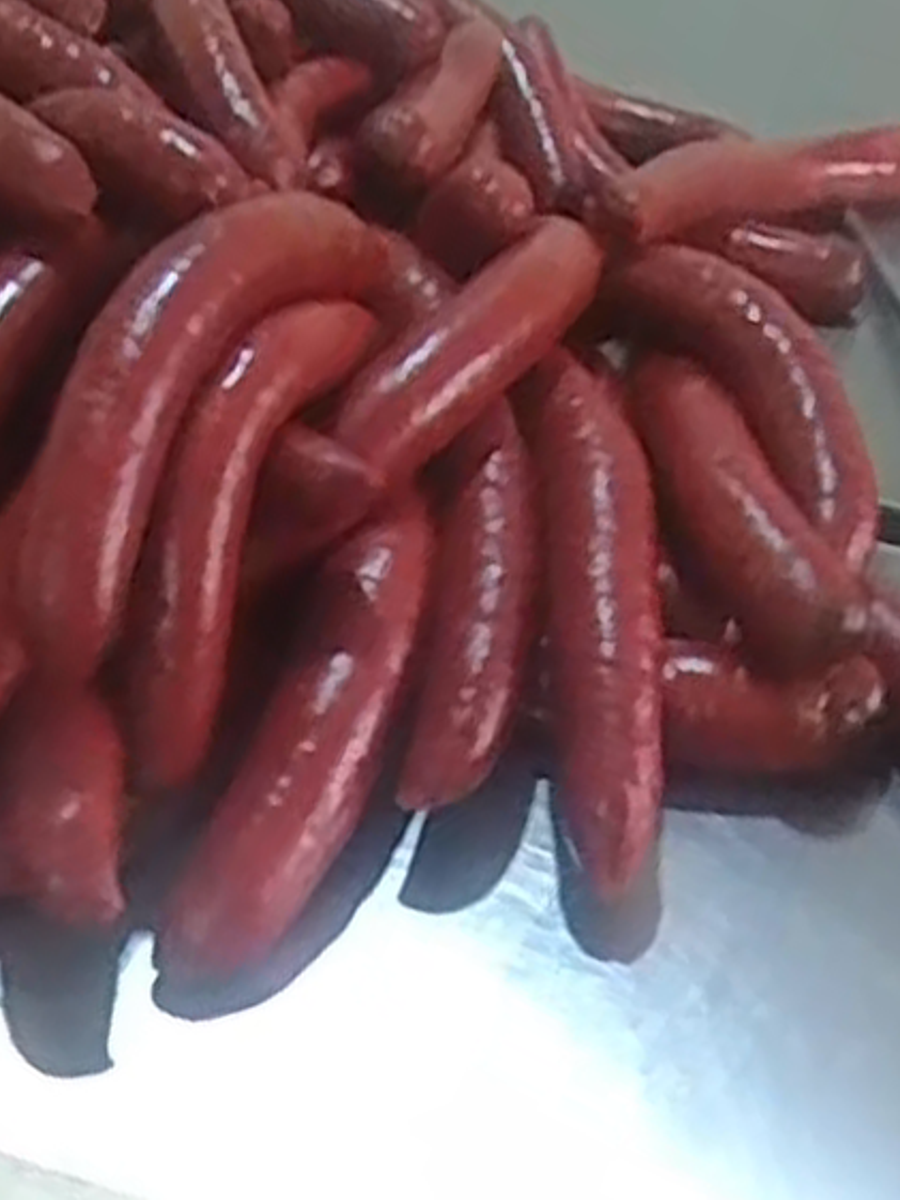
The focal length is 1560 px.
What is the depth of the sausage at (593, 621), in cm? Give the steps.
Edge pixels: (575, 360), (624, 893)
True size ~ 18.1 cm
Apparent size = sqrt((624 - 575)**2 + (893 - 360)**2) = 535 px
Distance = focal length * true size / apparent size = 1560 * 18.1 / 535 = 52.8 cm
